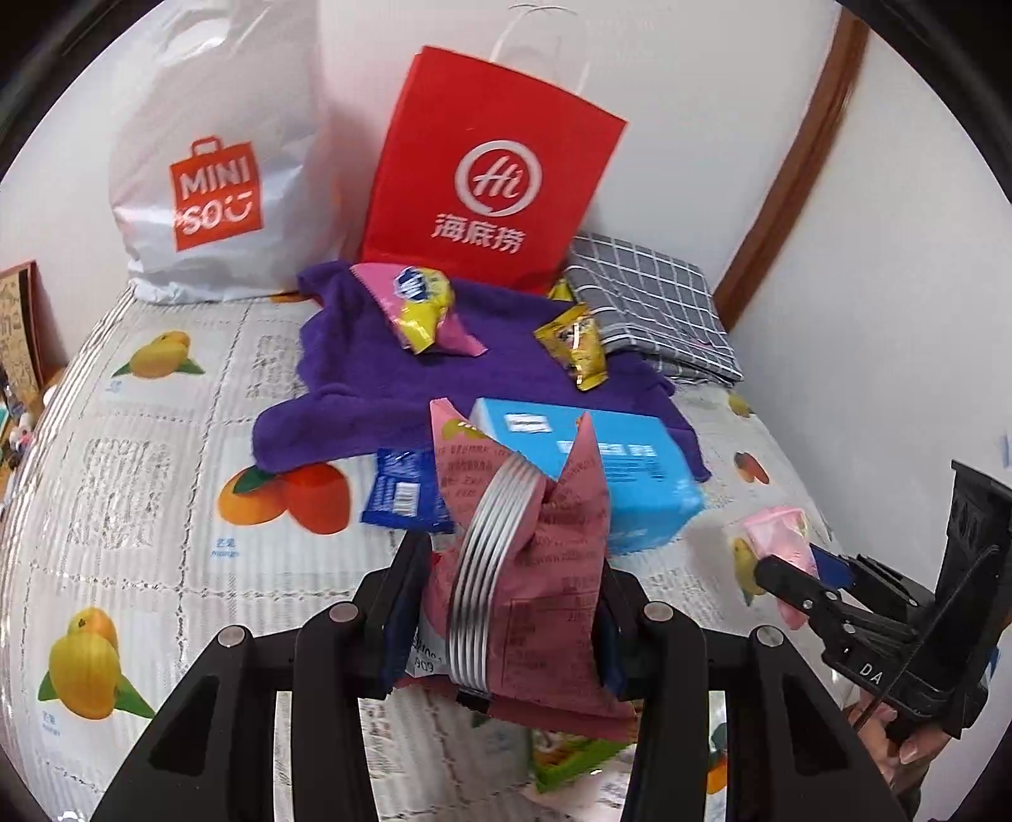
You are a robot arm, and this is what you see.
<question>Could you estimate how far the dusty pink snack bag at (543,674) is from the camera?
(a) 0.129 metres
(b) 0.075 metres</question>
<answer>(b)</answer>
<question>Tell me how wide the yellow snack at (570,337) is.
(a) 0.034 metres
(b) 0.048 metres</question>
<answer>(b)</answer>
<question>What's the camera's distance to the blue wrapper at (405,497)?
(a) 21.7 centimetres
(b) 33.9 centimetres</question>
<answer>(a)</answer>
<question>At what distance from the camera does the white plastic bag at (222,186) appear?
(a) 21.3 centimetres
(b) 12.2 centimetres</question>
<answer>(a)</answer>
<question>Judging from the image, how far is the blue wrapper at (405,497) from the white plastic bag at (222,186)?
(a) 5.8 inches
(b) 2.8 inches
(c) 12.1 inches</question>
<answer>(c)</answer>
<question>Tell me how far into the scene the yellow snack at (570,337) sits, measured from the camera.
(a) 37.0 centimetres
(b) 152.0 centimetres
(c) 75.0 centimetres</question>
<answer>(a)</answer>
